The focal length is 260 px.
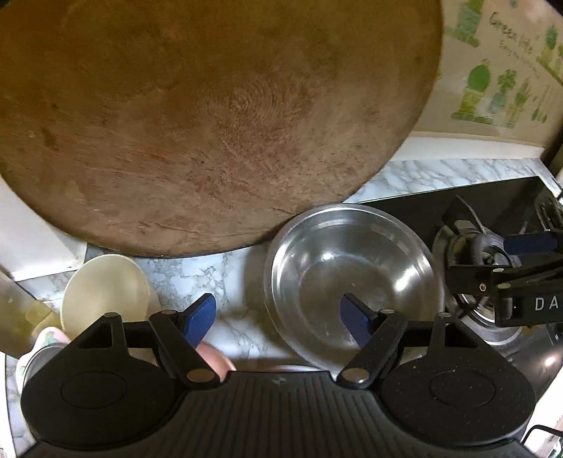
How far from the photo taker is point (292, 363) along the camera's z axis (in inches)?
9.65

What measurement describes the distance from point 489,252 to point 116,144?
1.423 ft

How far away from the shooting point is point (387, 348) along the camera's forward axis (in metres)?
0.071

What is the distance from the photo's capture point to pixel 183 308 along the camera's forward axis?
27.4 cm

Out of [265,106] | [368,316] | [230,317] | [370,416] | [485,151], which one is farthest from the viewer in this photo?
[485,151]

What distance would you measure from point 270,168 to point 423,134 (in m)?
0.361

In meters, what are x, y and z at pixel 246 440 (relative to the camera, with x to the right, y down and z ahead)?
(-0.006, 0.040, 0.039)

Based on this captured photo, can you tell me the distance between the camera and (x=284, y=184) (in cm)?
25.2

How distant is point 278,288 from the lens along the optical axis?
0.245 meters

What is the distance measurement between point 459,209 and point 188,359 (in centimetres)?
37.7

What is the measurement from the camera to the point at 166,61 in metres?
0.121

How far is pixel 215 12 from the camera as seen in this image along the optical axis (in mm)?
105

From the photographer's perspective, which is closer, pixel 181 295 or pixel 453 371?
pixel 453 371

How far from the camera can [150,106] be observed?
141 mm

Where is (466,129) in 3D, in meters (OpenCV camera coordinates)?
(0.403, -0.225, 0.427)

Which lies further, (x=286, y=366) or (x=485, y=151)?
(x=485, y=151)

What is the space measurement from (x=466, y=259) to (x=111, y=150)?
412 mm

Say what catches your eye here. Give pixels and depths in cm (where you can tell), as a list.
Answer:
- pink bear plate [214,359]: 19.0 cm
- wooden board [210,116]: 16.6 cm
- cream cup [105,292]: 25.2 cm
- shallow steel bowl [352,278]: 30.2 cm
- small steel-lined pink cup [38,348]
